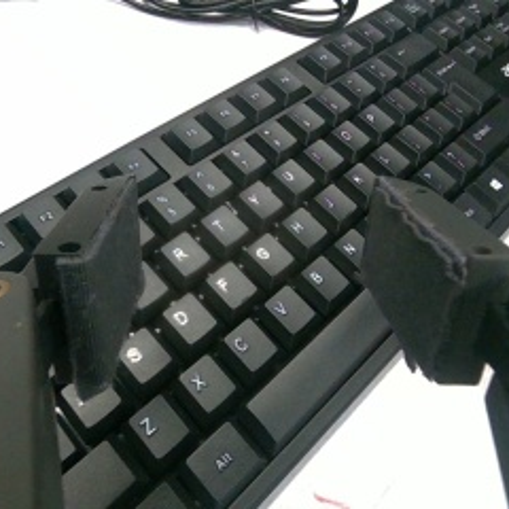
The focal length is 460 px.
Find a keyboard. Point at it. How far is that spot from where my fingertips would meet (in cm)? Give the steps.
Where the fingertips would meet: at (243, 234), depth ~ 10.8 cm
Keyboard: at (452, 96), depth ~ 22.3 cm
Ahead = object depth - fingertip depth = 22.3 - 10.8 = 11.5 cm
Right of the fingertips ~ 10.7 cm
Down from the fingertips ~ -7.2 cm
Straight-line distance = sqrt(ahead**2 + right**2 + down**2) = sqrt(11.5**2 + 10.7**2 + (-7.2)**2) = 17.3 cm
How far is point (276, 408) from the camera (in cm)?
14.0
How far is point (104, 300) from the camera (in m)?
0.086
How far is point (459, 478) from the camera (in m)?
0.154
